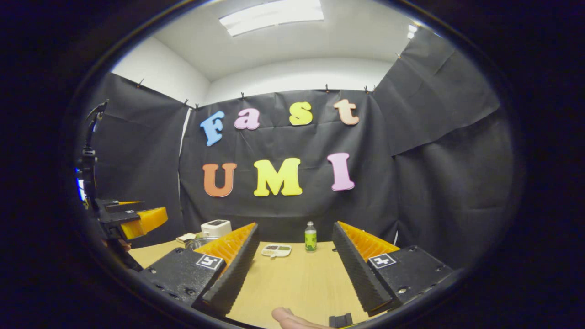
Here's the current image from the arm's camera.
distance camera to pixel (271, 207): 100.5 centimeters
pixel (381, 208)–pixel (256, 273) distance: 90.2 centimeters
pixel (236, 120) observed depth: 116.6 centimeters
3D distance between pixel (236, 120) and pixel (271, 207): 88.0 centimeters
pixel (312, 112) depth estimate: 119.8 centimeters
depth reading for pixel (256, 273): 44.9 centimeters
